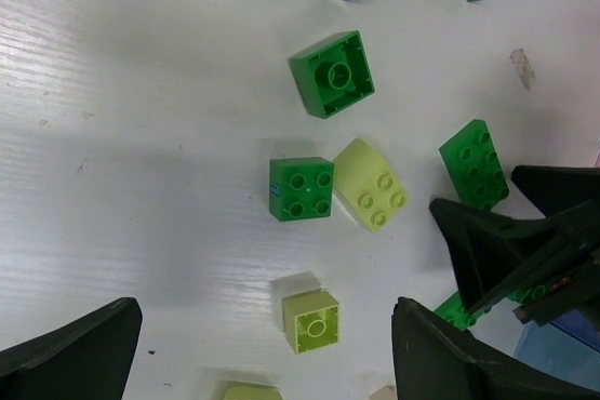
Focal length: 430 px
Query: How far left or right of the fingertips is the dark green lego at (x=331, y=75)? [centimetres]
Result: From here, 3.8 centimetres right.
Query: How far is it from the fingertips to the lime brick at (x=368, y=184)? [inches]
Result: I'd put it at 5.2 inches.
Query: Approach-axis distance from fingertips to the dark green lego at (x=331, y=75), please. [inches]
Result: 5.4 inches forward.
